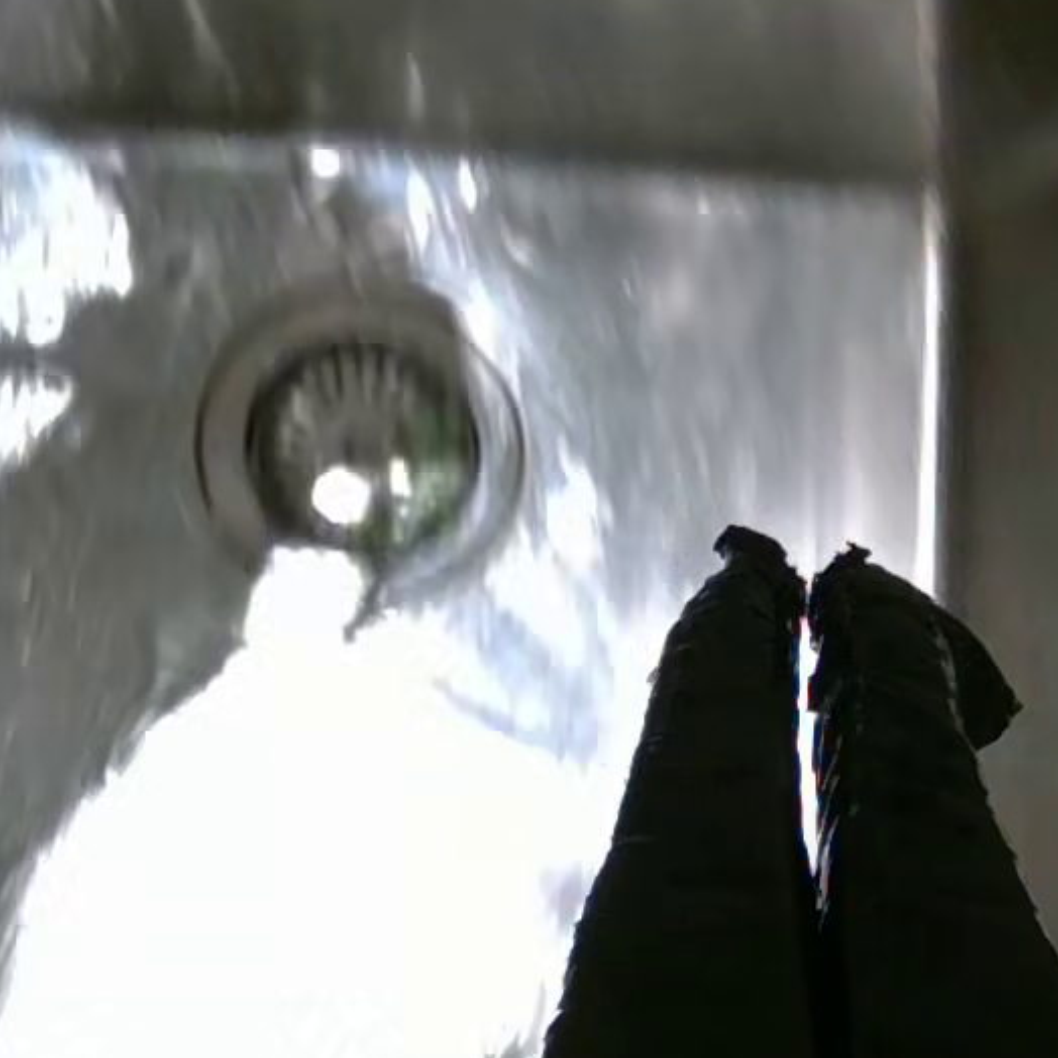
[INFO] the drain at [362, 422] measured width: 11 centimeters
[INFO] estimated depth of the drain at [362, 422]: 48 centimeters
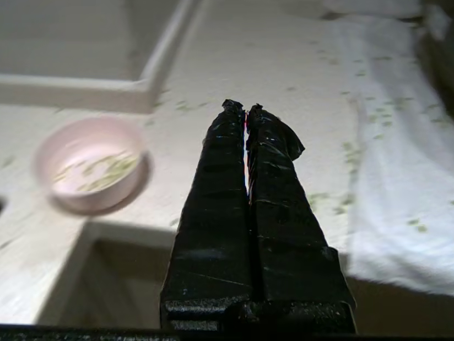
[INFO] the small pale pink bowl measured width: 12 centimeters
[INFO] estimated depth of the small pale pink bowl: 43 centimeters
